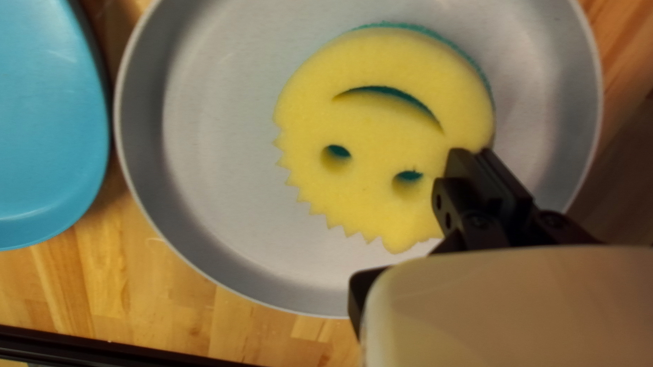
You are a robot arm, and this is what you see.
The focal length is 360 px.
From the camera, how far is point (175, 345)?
approx. 34.4 centimetres
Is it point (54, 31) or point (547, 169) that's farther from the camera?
point (547, 169)
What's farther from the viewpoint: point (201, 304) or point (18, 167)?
point (201, 304)
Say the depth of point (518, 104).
approx. 19.4 centimetres
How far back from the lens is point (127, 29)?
approx. 18.2 centimetres
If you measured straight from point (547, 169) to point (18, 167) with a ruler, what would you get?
approx. 32.3 centimetres
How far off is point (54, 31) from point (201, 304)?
approx. 22.2 centimetres
